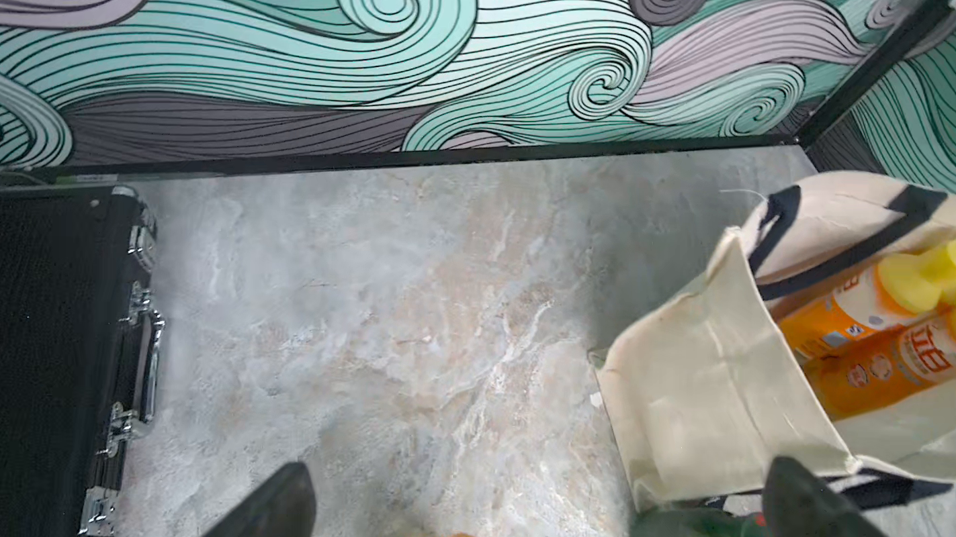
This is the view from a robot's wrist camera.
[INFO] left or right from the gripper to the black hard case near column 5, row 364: Left.
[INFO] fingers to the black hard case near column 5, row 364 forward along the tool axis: 7 in.
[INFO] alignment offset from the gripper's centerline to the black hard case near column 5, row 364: Left 15 in, down 5 in.
